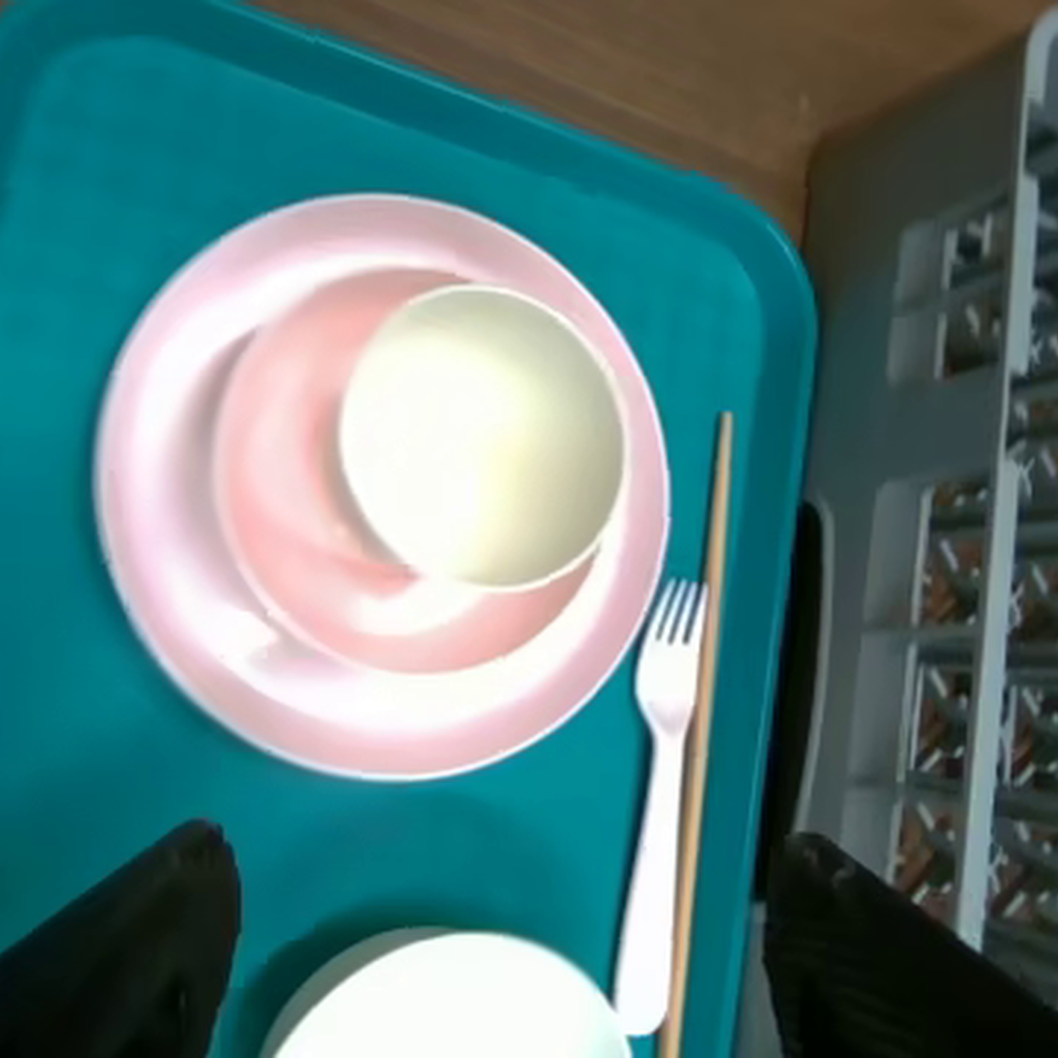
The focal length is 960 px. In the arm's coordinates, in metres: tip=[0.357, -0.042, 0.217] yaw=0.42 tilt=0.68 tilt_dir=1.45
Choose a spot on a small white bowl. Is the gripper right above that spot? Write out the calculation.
Small white bowl: pixel (480, 430)
Where the gripper would land: (233, 717)
Error right in the image ≈ 0.055 m
Error up in the image ≈ 0.079 m
Image right, in the arm's axes = (cos(yaw), sin(yaw)) = (cos(0.42), sin(0.42)) = (0.913, 0.408)
Image up, in the arm's axes = (-sin(yaw), cos(yaw)) = (-0.408, 0.913)
Move = error right * image right + error up * image up = 0.055 * (0.913, 0.408) + 0.079 * (-0.408, 0.913) = (0.018, 0.095) m
Goal = tip + move = (0.357, -0.042) + (0.018, 0.095) = (0.375, 0.053) m
Distance to move = sqrt(0.018^2 + 0.095^2) = 0.097 m
Lined up (within 0.02 m)? 0.097 >= 0.02, so no
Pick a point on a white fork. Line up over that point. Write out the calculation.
White fork: pixel (653, 824)
Where the gripper would land: (233, 717)
Error right in the image ≈ 0.149 m
Error up in the image ≈ -0.041 m
Image right, in the arm's axes = (cos(yaw), sin(yaw)) = (cos(0.42), sin(0.42)) = (0.913, 0.408)
Image up, in the arm's axes = (-sin(yaw), cos(yaw)) = (-0.408, 0.913)
Move = error right * image right + error up * image up = 0.149 * (0.913, 0.408) + (-0.041) * (-0.408, 0.913) = (0.153, 0.023) m
Goal = tip + move = (0.357, -0.042) + (0.153, 0.023) = (0.510, -0.019) m
Distance to move = sqrt(0.153^2 + 0.023^2) = 0.155 m
Lined up before the move (within 0.02 m)? 0.155 >= 0.02, so no
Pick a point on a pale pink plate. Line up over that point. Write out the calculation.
Pale pink plate: pixel (198, 559)
Where the gripper would land: (233, 717)
Error right in the image ≈ -0.011 m
Error up in the image ≈ 0.047 m
Image right, in the arm's axes = (cos(yaw), sin(yaw)) = (cos(0.42), sin(0.42)) = (0.913, 0.408)
Image up, in the arm's axes = (-sin(yaw), cos(yaw)) = (-0.408, 0.913)
Move = error right * image right + error up * image up = -0.011 * (0.913, 0.408) + 0.047 * (-0.408, 0.913) = (-0.029, 0.038) m
Goal = tip + move = (0.357, -0.042) + (-0.029, 0.038) = (0.328, -0.004) m
Distance to move = sqrt((-0.029)^2 + 0.038^2) = 0.048 m
Lined up before the move (within 0.02 m)? 0.048 >= 0.02, so no
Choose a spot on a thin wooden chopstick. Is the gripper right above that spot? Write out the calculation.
Thin wooden chopstick: pixel (709, 648)
Where the gripper would land: (233, 717)
Error right in the image ≈ 0.174 m
Error up in the image ≈ 0.022 m
Image right, in the arm's axes = (cos(yaw), sin(yaw)) = (cos(0.42), sin(0.42)) = (0.913, 0.408)
Image up, in the arm's axes = (-sin(yaw), cos(yaw)) = (-0.408, 0.913)
Move = error right * image right + error up * image up = 0.174 * (0.913, 0.408) + 0.022 * (-0.408, 0.913) = (0.150, 0.091) m
Goal = tip + move = (0.357, -0.042) + (0.150, 0.091) = (0.507, 0.049) m
Distance to move = sqrt(0.150^2 + 0.091^2) = 0.175 m
Lined up (within 0.02 m)? 0.175 >= 0.02, so no
